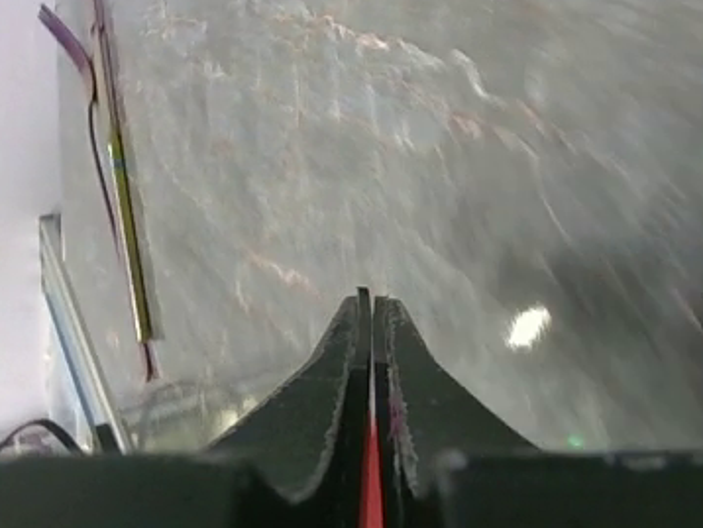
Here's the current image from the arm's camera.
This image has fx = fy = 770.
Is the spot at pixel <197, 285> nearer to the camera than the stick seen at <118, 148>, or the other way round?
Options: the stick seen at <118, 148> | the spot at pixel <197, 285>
the spot at pixel <197, 285>

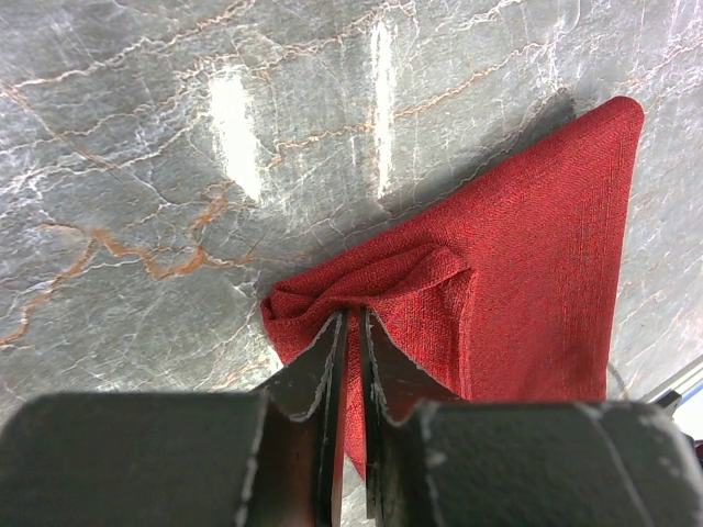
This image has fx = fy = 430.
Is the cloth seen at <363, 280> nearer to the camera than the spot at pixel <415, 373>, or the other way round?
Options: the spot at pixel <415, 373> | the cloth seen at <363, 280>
the spot at pixel <415, 373>

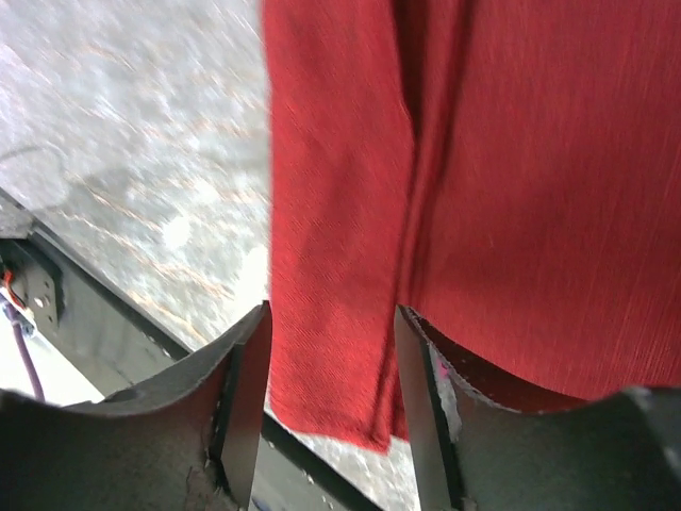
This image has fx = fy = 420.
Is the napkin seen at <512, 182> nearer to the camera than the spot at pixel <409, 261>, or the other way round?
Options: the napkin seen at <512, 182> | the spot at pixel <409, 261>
the napkin seen at <512, 182>

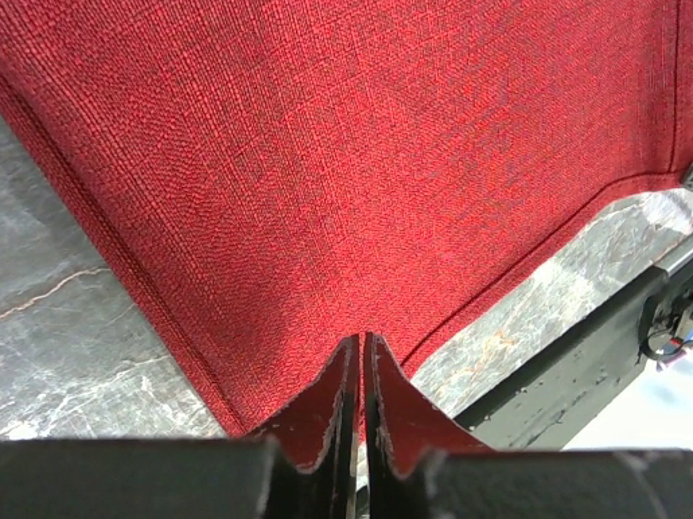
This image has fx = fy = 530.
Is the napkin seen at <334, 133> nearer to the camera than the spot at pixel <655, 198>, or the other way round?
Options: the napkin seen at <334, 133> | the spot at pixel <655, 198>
the napkin seen at <334, 133>

